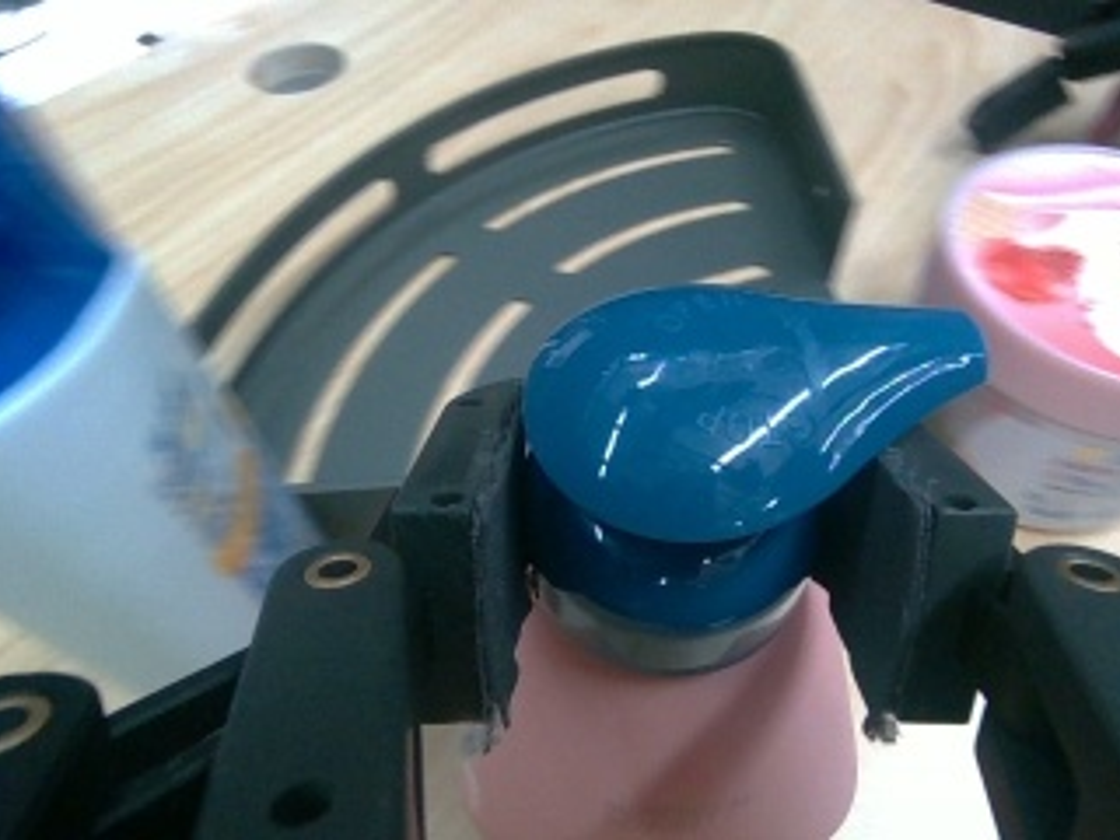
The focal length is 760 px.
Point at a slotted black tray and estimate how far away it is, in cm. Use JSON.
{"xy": [631, 169], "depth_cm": 33.7}
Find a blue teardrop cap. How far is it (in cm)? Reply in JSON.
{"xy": [719, 397], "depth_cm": 8.0}
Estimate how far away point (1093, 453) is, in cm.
19.8
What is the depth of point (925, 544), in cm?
7.5
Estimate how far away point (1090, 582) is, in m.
0.070
